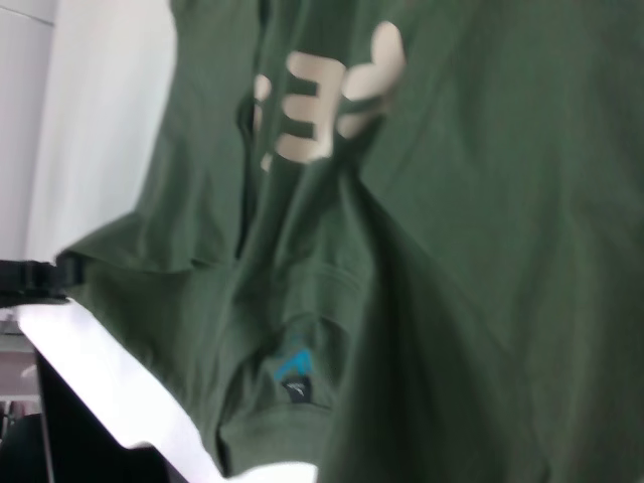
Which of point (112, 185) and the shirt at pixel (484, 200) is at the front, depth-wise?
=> Should be the shirt at pixel (484, 200).
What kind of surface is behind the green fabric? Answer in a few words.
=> A plain white surface
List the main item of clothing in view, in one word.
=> Shirt
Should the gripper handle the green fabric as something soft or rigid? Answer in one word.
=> Soft
